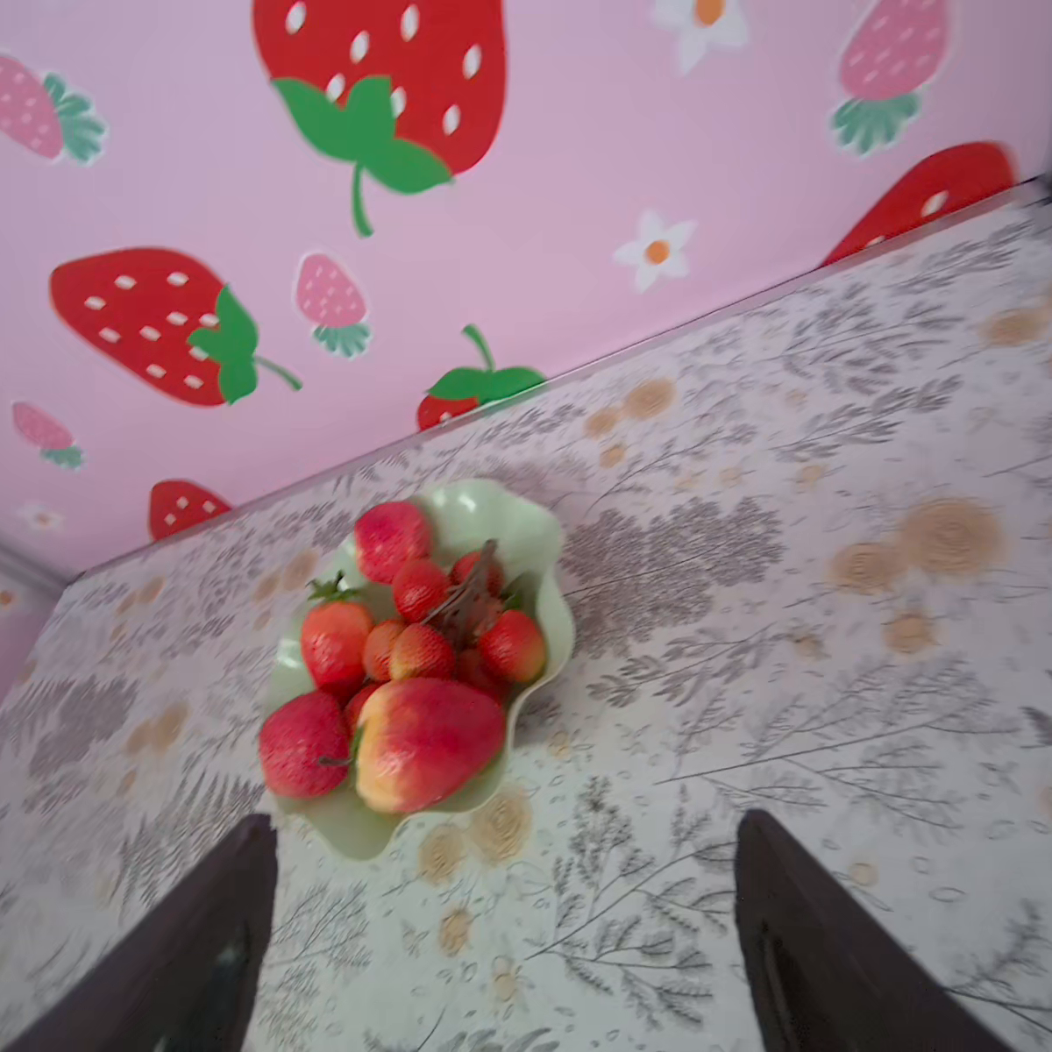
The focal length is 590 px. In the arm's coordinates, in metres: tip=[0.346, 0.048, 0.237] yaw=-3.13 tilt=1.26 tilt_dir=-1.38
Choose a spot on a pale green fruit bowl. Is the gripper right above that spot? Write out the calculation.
Pale green fruit bowl: at (477, 513)
Going straight down, the gripper lands at: (762, 997)
Error right in the image ≈ -0.114 m
Error up in the image ≈ 0.261 m
Image right, in the arm's axes = (cos(yaw), sin(yaw)) = (cos(-3.13), sin(-3.13)) = (-1.000, -0.012)
Image up, in the arm's axes = (-sin(yaw), cos(yaw)) = (0.012, -1.000)
Move = error right × image right + error up × image up = -0.114 × (-1.000, -0.012) + 0.261 × (0.012, -1.000) = (0.117, -0.260) m
Goal = tip + move = (0.346, 0.048) + (0.117, -0.260) = (0.463, -0.212) m
Distance to move = √(0.117² + (-0.260)²) = 0.285 m
Lined up (within 0.02 m)? 0.285 ≥ 0.02, so no
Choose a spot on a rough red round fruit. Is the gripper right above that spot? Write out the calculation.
Rough red round fruit: at (302, 735)
Going straight down, the gripper lands at: (762, 997)
Error right in the image ≈ -0.202 m
Error up in the image ≈ 0.112 m
Image right, in the arm's axes = (cos(yaw), sin(yaw)) = (cos(-3.13), sin(-3.13)) = (-1.000, -0.012)
Image up, in the arm's axes = (-sin(yaw), cos(yaw)) = (0.012, -1.000)
Move = error right × image right + error up × image up = -0.202 × (-1.000, -0.012) + 0.112 × (0.012, -1.000) = (0.203, -0.110) m
Goal = tip + move = (0.346, 0.048) + (0.203, -0.110) = (0.549, -0.062) m
Distance to move = √(0.203² + (-0.110)²) = 0.231 m
Lined up (within 0.02 m)? 0.231 ≥ 0.02, so no
